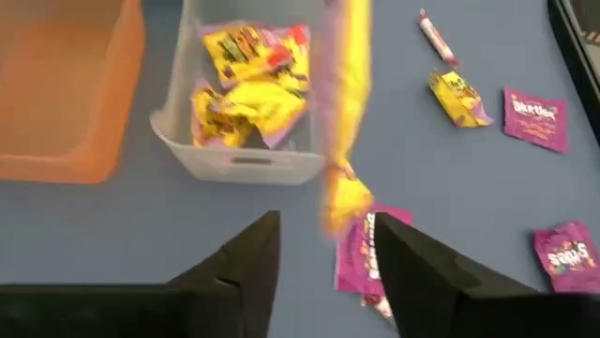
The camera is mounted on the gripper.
Say how far the tool tip is from the yellow packet at (457,95).
a. 15 centimeters b. 30 centimeters
b
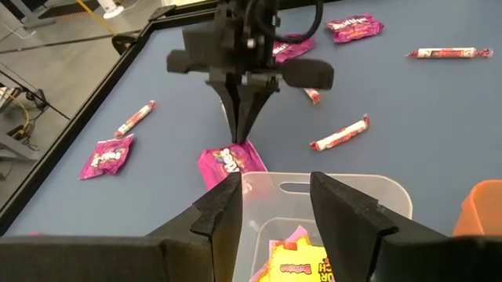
Say how far the tool tip is from the magenta candy packet at (236,157).
a. 20 centimeters b. 12 centimeters
a
